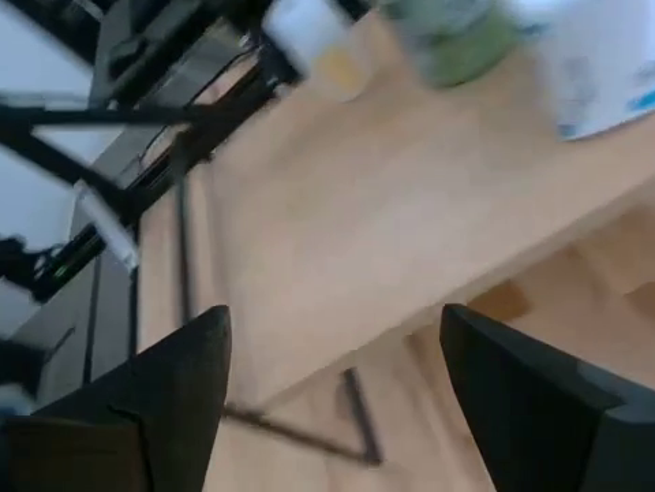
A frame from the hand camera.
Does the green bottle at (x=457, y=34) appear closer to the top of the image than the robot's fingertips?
yes
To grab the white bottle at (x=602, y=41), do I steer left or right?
right
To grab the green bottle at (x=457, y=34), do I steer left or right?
right
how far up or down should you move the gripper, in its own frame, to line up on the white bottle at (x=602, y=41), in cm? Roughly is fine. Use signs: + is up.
7
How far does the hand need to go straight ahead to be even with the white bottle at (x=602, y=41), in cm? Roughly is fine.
4
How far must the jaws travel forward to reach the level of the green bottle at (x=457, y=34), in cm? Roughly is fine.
11
